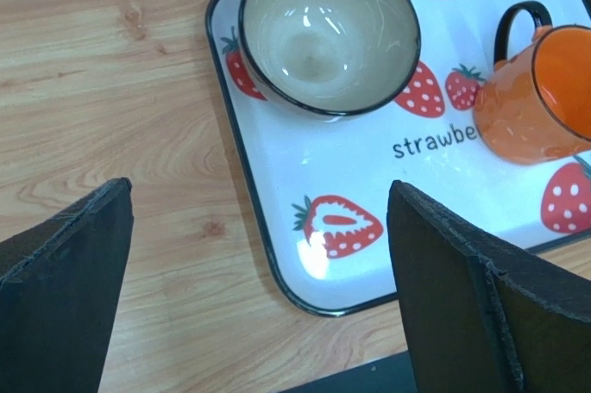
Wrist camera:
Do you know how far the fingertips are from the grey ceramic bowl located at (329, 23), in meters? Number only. 0.311
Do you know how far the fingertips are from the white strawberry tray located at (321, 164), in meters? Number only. 0.279
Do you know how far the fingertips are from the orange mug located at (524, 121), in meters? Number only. 0.317
